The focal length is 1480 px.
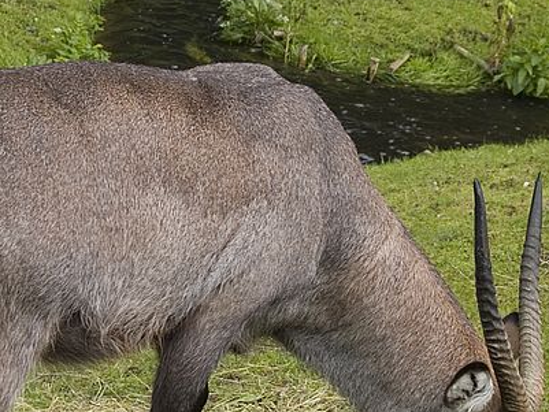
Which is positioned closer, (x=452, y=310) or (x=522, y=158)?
(x=452, y=310)

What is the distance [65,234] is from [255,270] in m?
0.64

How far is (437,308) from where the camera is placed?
5231 millimetres

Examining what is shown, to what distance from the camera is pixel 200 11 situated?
41.4 ft

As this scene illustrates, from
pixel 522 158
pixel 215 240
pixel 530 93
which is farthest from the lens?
pixel 530 93

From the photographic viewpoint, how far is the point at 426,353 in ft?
16.9

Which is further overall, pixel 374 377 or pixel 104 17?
pixel 104 17

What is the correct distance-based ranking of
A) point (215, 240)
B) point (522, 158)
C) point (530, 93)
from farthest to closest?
1. point (530, 93)
2. point (522, 158)
3. point (215, 240)

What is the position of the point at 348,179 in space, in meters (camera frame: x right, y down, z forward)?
(0.25, -0.09, 5.05)

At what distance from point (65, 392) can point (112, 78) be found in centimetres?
201

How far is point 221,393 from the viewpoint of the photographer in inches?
255

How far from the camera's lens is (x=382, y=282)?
510 centimetres

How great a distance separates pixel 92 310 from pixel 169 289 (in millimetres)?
253

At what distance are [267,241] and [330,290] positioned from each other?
0.38 meters

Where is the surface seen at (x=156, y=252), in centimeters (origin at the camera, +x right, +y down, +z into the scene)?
(-37, 15, 464)

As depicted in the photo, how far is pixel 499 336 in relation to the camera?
4.79m

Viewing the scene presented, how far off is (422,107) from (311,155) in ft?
21.0

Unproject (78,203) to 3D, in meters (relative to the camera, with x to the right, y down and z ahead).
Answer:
(-0.61, -0.01, 4.57)

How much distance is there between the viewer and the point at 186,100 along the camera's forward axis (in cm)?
491

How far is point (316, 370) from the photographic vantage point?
5256mm

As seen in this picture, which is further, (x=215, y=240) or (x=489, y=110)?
(x=489, y=110)

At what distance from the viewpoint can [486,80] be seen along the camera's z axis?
11834mm

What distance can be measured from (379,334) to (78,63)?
1.39 meters
